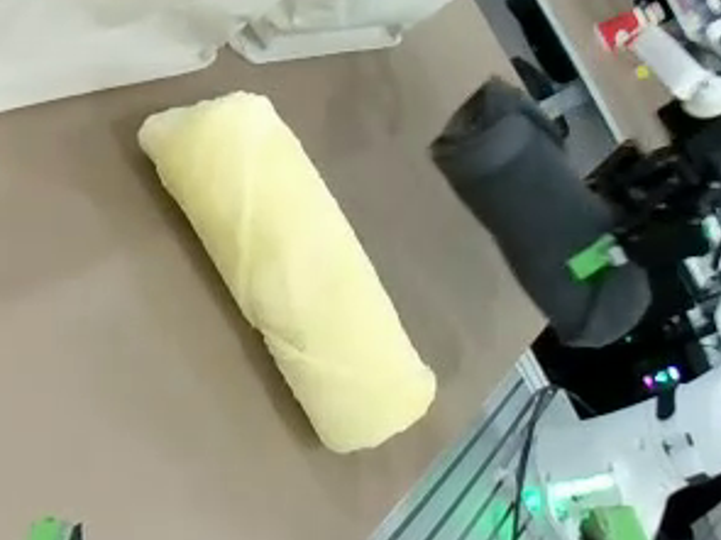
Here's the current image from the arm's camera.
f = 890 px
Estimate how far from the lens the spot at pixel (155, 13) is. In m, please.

0.457 m

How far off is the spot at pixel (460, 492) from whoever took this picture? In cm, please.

89.8 cm

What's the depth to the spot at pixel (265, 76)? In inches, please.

25.6 in

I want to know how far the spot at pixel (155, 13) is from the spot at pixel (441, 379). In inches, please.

13.7 in

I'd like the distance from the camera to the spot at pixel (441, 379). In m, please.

0.664 m

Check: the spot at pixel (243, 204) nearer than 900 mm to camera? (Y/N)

Y

